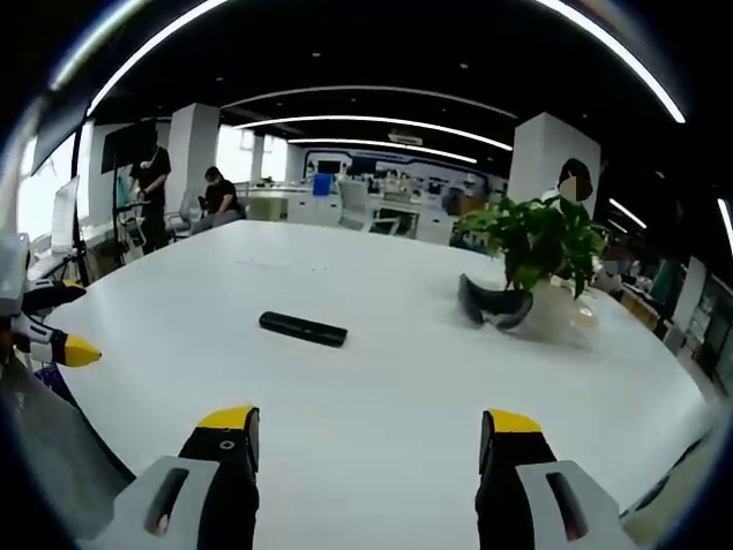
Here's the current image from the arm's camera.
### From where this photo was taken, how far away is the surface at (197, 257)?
64.4 centimetres

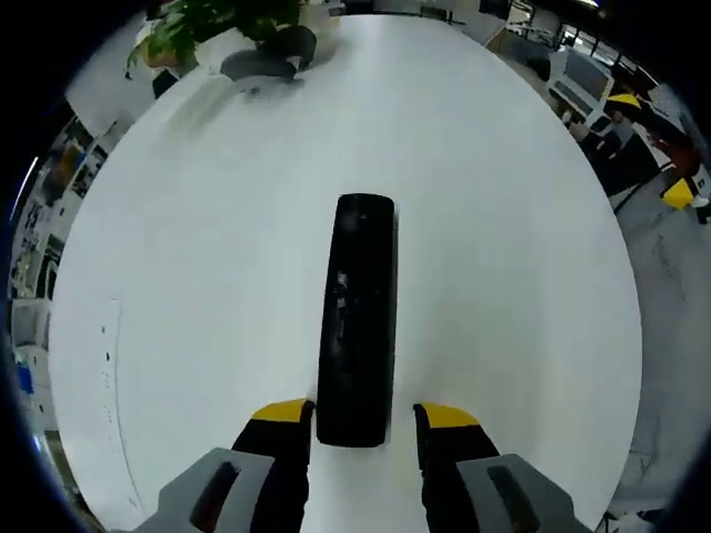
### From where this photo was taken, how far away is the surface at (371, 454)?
11.4 centimetres

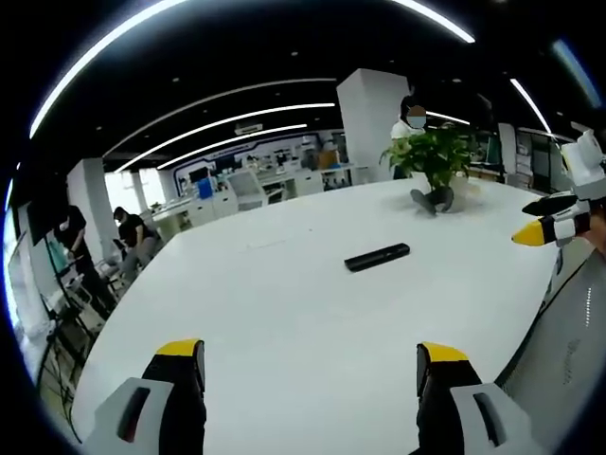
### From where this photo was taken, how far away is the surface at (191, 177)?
396.8 centimetres

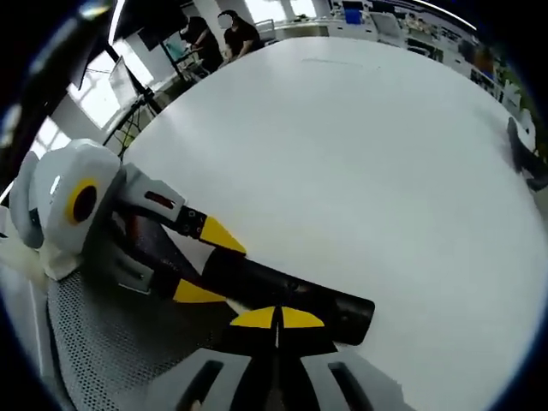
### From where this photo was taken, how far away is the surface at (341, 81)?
27.3 centimetres

